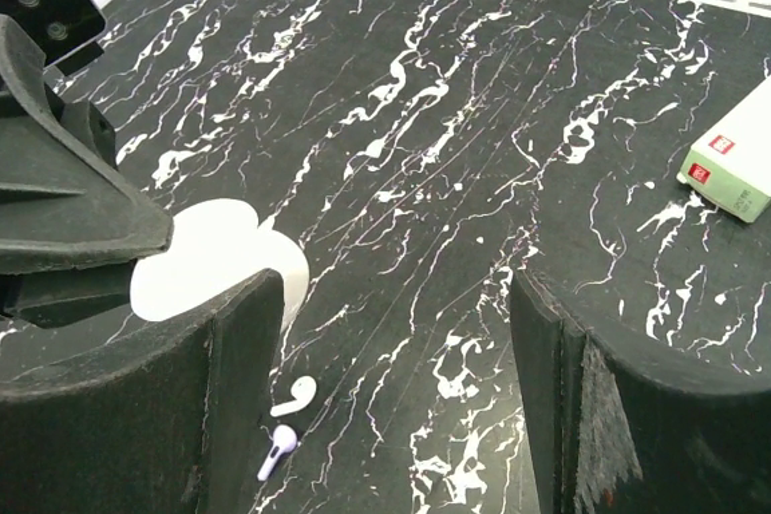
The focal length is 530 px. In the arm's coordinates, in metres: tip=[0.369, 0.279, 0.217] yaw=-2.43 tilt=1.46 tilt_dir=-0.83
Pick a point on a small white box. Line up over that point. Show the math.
Small white box: at (767, 155)
Spot straight below the gripper: (471, 424)
Gap right in the image ≈ 0.198 m
Gap up in the image ≈ 0.138 m
Image right, in the arm's axes = (cos(yaw), sin(yaw)) = (cos(-2.43), sin(-2.43)) = (-0.757, -0.653)
Image up, in the arm's axes = (-sin(yaw), cos(yaw)) = (0.653, -0.757)
Move = gap right · image right + gap up · image up = 0.198 · (-0.757, -0.653) + 0.138 · (0.653, -0.757) = (-0.060, -0.234) m
Target = tip + move = (0.369, 0.279) + (-0.060, -0.234) = (0.309, 0.045) m
Distance to move = √((-0.060)² + (-0.234)²) = 0.242 m
Already lined up (within 0.02 m)? 0.242 ≥ 0.02, so no
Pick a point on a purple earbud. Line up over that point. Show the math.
Purple earbud: at (276, 450)
Spot straight below the gripper: (471, 424)
Gap right in the image ≈ -0.118 m
Gap up in the image ≈ -0.012 m
Image right, in the arm's axes = (cos(yaw), sin(yaw)) = (cos(-2.43), sin(-2.43)) = (-0.757, -0.653)
Image up, in the arm's axes = (-sin(yaw), cos(yaw)) = (0.653, -0.757)
Move = gap right · image right + gap up · image up = -0.118 · (-0.757, -0.653) + (-0.012) · (0.653, -0.757) = (0.081, 0.086) m
Target = tip + move = (0.369, 0.279) + (0.081, 0.086) = (0.450, 0.365) m
Distance to move = √(0.081² + 0.086²) = 0.118 m
Already lined up (within 0.02 m)? 0.118 ≥ 0.02, so no
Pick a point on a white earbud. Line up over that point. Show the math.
White earbud: at (295, 395)
Spot straight below the gripper: (471, 424)
Gap right in the image ≈ -0.110 m
Gap up in the image ≈ 0.021 m
Image right, in the arm's axes = (cos(yaw), sin(yaw)) = (cos(-2.43), sin(-2.43)) = (-0.757, -0.653)
Image up, in the arm's axes = (-sin(yaw), cos(yaw)) = (0.653, -0.757)
Move = gap right · image right + gap up · image up = -0.110 · (-0.757, -0.653) + 0.021 · (0.653, -0.757) = (0.097, 0.056) m
Target = tip + move = (0.369, 0.279) + (0.097, 0.056) = (0.466, 0.335) m
Distance to move = √(0.097² + 0.056²) = 0.112 m
Already lined up (within 0.02 m)? 0.112 ≥ 0.02, so no
